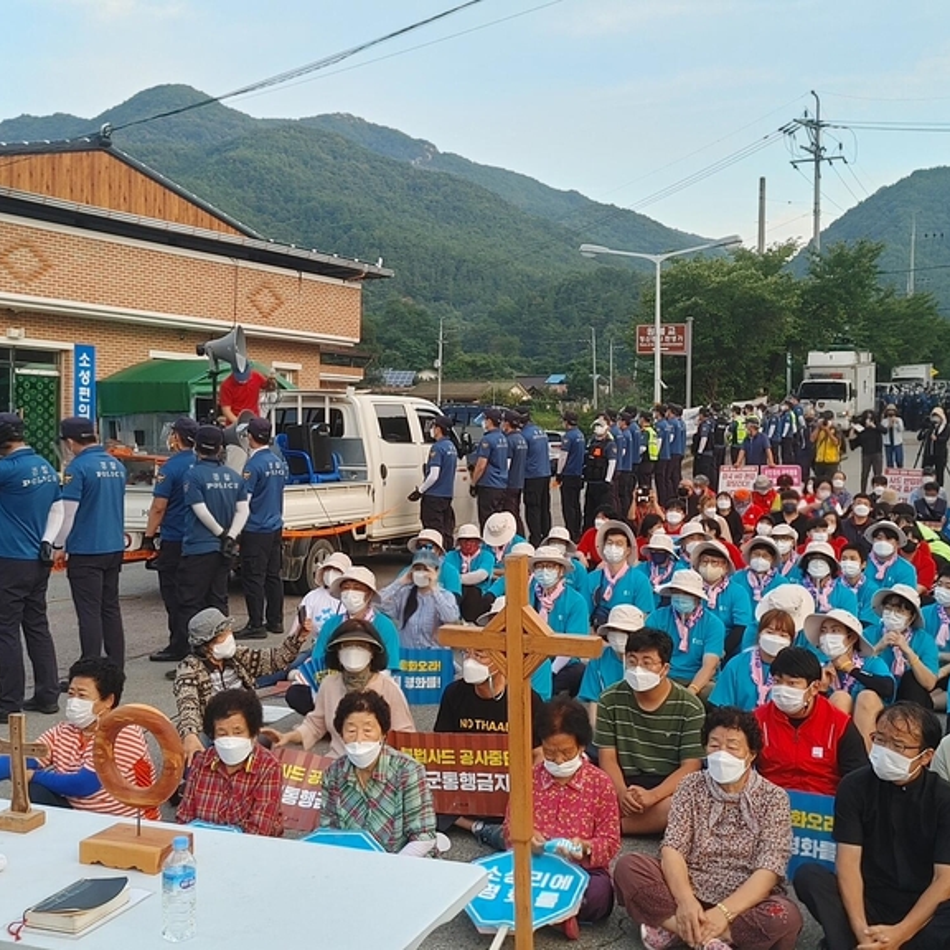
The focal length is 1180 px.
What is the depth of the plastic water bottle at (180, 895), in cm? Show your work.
Edge pixels: (179, 835), (178, 942)
True size ≈ 28.3 cm
Size in pixels = sqrt((179 - 178)^2 + (942 - 835)^2) = 107 px
Distance = focal length * true size / size in pixels = 1180 * 28.3 / 107 = 312.1 cm
